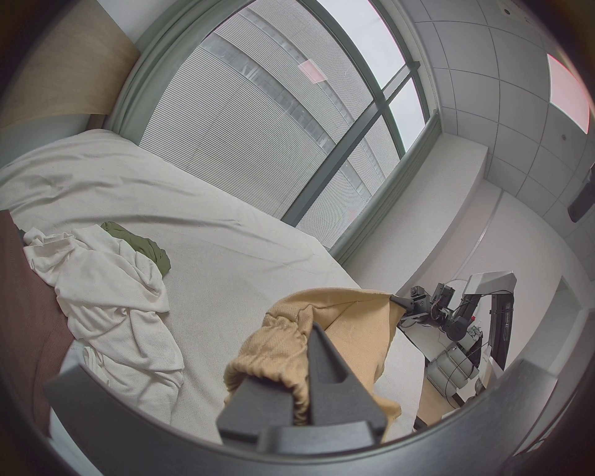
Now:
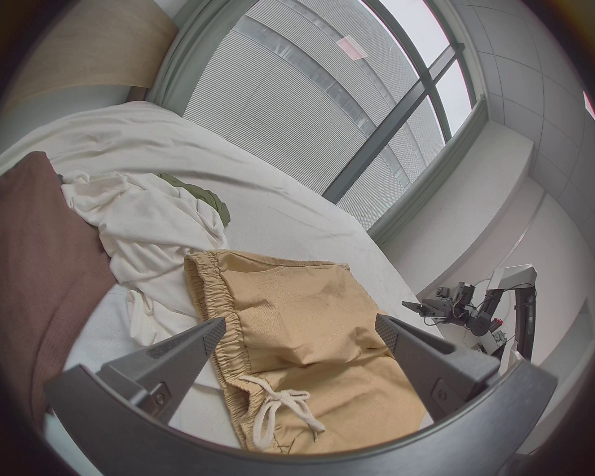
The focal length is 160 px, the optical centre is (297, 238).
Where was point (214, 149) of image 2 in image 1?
[165, 183]
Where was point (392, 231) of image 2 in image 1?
[357, 244]
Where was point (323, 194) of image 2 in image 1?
[284, 216]
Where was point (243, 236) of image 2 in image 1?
[184, 282]
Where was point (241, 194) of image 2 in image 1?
[186, 234]
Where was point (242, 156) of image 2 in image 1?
[194, 188]
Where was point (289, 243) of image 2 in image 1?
[233, 282]
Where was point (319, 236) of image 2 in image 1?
[269, 268]
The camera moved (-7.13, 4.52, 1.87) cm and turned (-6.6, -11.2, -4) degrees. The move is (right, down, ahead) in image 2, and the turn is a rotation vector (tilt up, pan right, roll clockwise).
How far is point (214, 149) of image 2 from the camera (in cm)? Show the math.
In image 1: (165, 183)
Lens distortion: too large to triangulate
Depth by eye ≈ 56.3 cm
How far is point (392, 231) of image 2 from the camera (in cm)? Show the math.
In image 1: (357, 244)
Lens distortion: too large to triangulate
Depth by eye ≈ 182.4 cm
